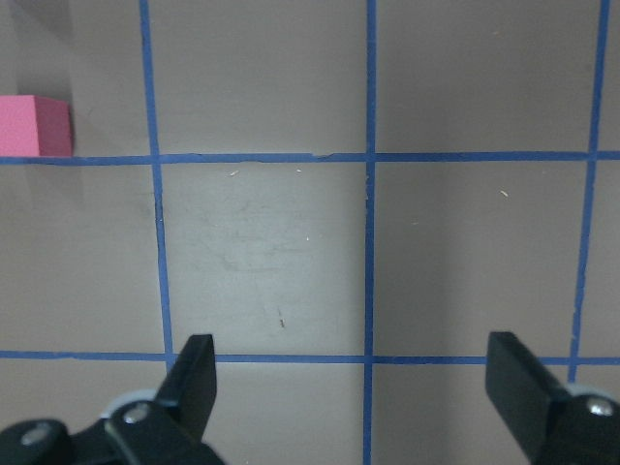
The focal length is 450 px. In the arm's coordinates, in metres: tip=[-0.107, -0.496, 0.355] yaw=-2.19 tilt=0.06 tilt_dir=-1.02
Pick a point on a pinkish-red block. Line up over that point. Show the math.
Pinkish-red block: pixel (35, 128)
Spot straight below the gripper: (328, 216)
Error right in the picture ≈ -0.291 m
Error up in the picture ≈ 0.101 m
Picture right, in the arm's axes = (cos(yaw), sin(yaw)) = (cos(-2.19), sin(-2.19)) = (-0.580, -0.814)
Picture up, in the arm's axes = (-sin(yaw), cos(yaw)) = (0.814, -0.580)
Move = error right × picture right + error up × picture up = -0.291 × (-0.580, -0.814) + 0.101 × (0.814, -0.580) = (0.251, 0.178) m
New position = tip + move = (-0.107, -0.496) + (0.251, 0.178) = (0.144, -0.318) m
Length of the move = √(0.251² + 0.178²) = 0.308 m
Already lined up (within 0.02 m)? 0.308 ≥ 0.02, so no
